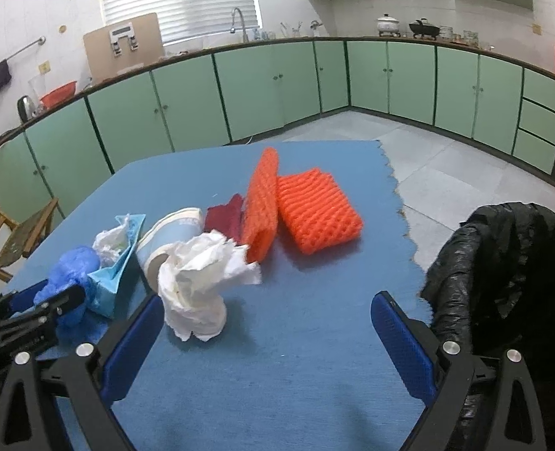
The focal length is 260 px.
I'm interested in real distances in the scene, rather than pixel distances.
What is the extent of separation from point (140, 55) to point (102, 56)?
0.268 meters

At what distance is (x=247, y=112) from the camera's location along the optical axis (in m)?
1.757

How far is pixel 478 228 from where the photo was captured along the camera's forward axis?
0.621 ft

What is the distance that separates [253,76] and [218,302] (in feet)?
6.085

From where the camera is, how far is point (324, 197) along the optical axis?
0.244 metres

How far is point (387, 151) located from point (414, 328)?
66.75 inches

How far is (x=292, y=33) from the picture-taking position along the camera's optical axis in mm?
2098

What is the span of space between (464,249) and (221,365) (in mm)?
212

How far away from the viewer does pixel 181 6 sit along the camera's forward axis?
1.432 meters

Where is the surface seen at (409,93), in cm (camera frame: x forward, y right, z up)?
(176.2, 111.6, 109.4)

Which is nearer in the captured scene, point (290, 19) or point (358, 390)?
point (358, 390)

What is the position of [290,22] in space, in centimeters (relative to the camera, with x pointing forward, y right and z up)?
(203.9, 15.3, 207.2)

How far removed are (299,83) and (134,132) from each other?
1.341 m

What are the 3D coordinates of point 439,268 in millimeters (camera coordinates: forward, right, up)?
(178, 132, -36)

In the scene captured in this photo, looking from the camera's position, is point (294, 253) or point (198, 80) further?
point (198, 80)

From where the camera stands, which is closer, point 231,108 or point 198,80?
point 198,80

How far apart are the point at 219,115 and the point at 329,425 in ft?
5.971

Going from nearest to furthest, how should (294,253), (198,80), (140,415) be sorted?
(140,415) < (294,253) < (198,80)

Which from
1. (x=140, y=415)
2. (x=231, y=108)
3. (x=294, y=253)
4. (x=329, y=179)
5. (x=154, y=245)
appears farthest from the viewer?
(x=231, y=108)

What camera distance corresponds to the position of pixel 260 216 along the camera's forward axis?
0.687 feet

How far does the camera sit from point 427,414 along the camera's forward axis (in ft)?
0.136

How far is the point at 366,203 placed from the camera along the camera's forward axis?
0.276m

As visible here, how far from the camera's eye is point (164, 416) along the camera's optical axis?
0.412ft
